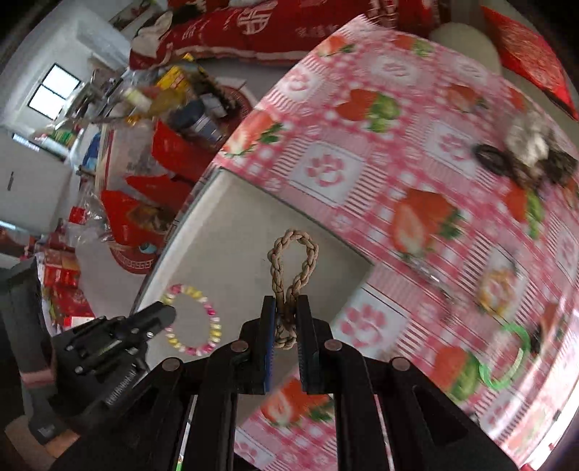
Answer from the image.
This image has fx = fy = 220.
Q1. In terms of distance to the camera, which is greater: the spot at pixel (349, 247) or the spot at pixel (187, 81)?
A1. the spot at pixel (187, 81)

Q2. Which is the more distant of the spot at pixel (298, 221) and the spot at pixel (136, 315)?
A2. the spot at pixel (298, 221)

Q3. How far away does the spot at pixel (306, 432) sit from the point where this was shot?
A3. ~195 mm

Q4. Estimate the camera's range to the spot at pixel (234, 274).
A4. ~254 mm

Q5. Where along the depth axis is the spot at pixel (154, 310), counting from the camera?
A5. ~168 mm

Q6. Now find how far the spot at pixel (306, 432) is from the spot at pixel (234, 274).
A6. ~213 mm

Q7. Work out how far the spot at pixel (187, 81) is from the spot at pixel (154, 310).
A7. ~641 mm

